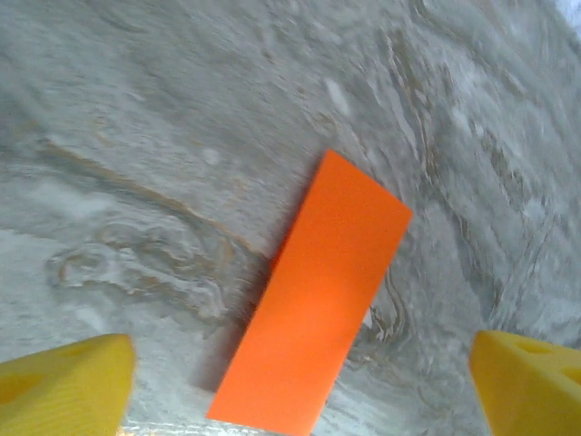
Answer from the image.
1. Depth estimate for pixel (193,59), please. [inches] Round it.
9
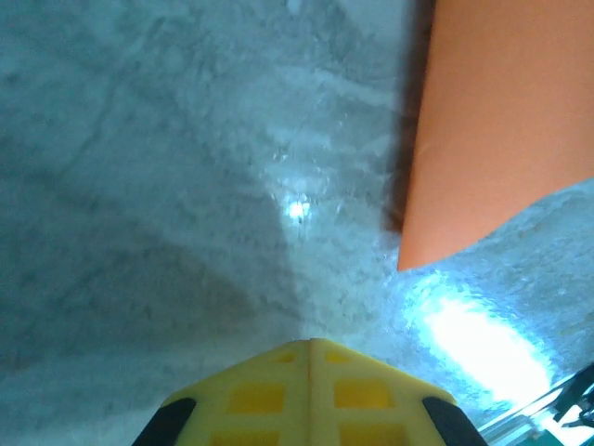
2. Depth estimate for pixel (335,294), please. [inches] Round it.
4
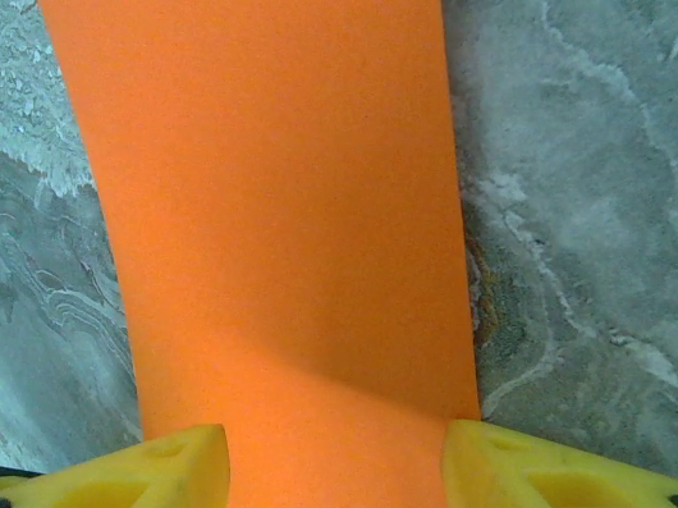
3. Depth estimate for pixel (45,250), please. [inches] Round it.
6
